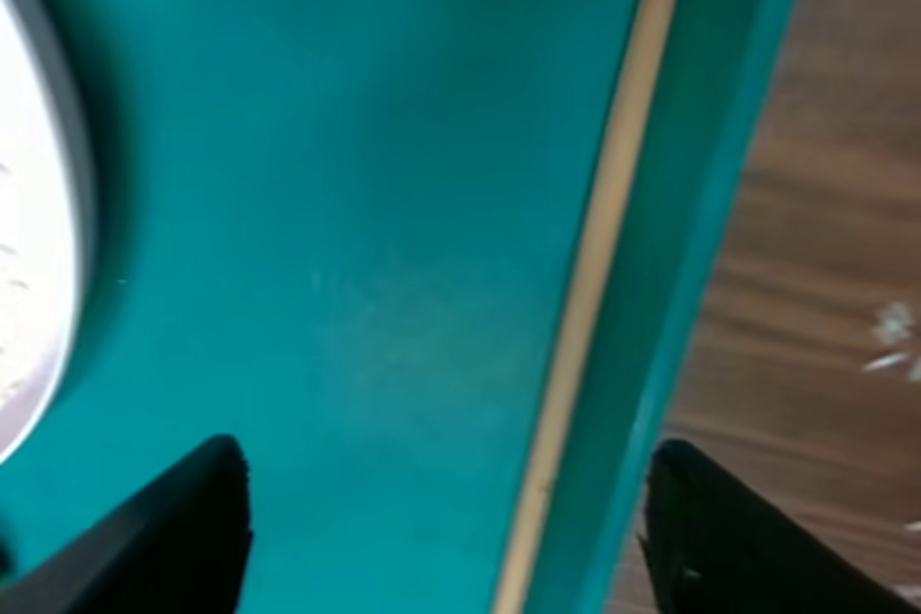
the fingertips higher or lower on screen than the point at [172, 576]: higher
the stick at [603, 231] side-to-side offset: right 3.2 cm
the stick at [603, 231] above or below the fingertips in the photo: above
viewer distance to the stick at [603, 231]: 14.7 cm
